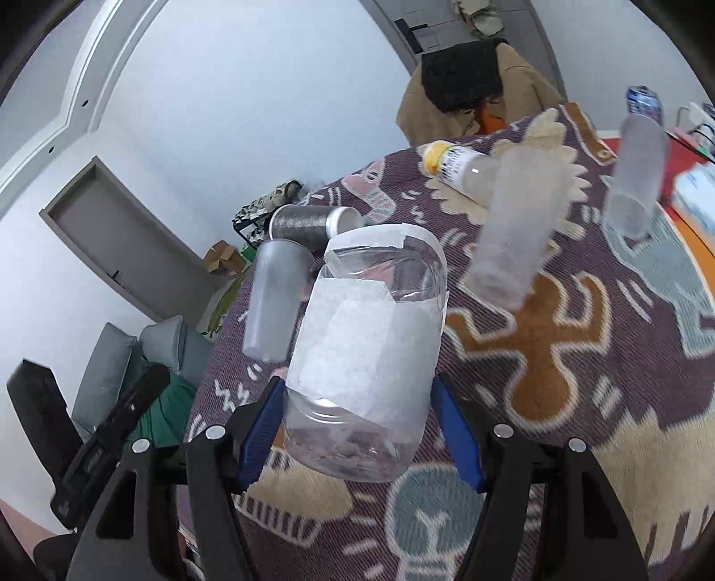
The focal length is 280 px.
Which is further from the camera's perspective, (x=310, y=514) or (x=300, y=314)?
(x=300, y=314)

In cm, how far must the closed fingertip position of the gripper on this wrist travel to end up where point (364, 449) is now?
3.9

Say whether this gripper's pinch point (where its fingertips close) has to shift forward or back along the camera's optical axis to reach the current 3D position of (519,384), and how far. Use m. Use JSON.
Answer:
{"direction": "forward", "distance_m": 0.048}

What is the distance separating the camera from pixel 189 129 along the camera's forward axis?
4.766 ft

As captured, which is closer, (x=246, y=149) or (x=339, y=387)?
(x=339, y=387)

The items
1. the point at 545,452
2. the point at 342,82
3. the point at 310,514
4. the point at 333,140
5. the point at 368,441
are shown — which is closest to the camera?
the point at 545,452

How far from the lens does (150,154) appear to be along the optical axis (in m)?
1.585

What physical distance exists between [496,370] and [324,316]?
15.6cm

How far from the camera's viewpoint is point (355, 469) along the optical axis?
0.331 feet

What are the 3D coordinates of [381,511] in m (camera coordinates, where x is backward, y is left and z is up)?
(-0.172, -0.019, -0.163)

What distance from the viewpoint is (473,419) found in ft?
0.256

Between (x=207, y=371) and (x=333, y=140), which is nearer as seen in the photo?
(x=207, y=371)

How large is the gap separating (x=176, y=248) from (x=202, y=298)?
2.000 ft

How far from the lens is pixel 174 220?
223.5 centimetres

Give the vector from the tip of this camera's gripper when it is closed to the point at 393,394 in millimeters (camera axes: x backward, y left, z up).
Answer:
(35, -12, 5)

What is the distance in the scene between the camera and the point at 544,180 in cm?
19.5

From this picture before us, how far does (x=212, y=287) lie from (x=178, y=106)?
6.384 feet

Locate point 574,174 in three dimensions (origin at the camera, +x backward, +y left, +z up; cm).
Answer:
(-25.0, -29.2, 17.8)

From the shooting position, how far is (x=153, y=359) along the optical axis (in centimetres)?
149.9

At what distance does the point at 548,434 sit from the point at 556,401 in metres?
0.025

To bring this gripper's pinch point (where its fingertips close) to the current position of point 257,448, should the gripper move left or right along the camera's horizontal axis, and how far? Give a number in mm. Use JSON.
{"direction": "left", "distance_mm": 33}

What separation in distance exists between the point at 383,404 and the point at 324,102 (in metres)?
1.784

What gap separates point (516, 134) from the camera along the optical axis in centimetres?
30.8

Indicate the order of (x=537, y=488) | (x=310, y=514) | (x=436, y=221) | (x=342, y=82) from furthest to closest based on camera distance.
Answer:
(x=342, y=82) > (x=436, y=221) > (x=310, y=514) > (x=537, y=488)

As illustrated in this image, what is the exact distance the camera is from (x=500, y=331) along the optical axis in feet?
0.691

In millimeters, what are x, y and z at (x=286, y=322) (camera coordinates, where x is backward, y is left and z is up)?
(-339, 89, -20)

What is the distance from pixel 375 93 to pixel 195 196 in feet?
5.688
